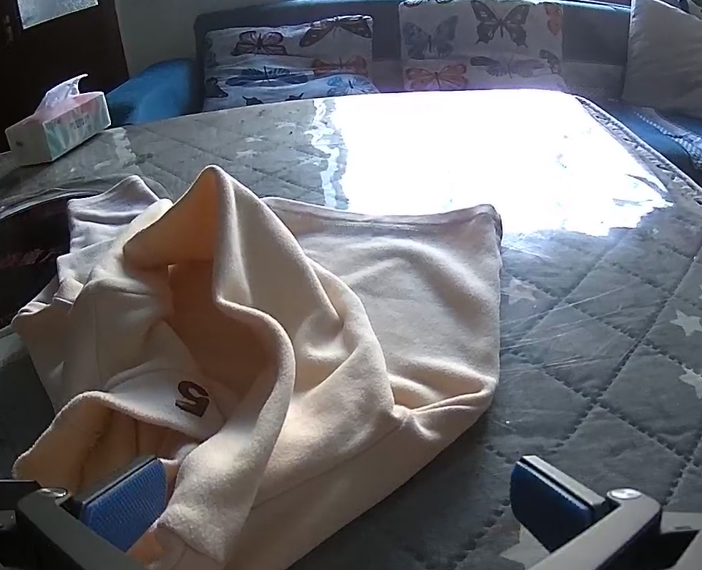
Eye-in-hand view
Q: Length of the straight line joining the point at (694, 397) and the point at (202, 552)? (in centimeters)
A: 22
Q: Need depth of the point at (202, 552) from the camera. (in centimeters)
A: 13
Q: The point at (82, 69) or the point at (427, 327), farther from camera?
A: point at (82, 69)
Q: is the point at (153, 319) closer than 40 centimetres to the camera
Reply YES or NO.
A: YES
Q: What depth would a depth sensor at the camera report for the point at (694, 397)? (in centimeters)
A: 21
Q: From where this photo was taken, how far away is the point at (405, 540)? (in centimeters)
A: 17
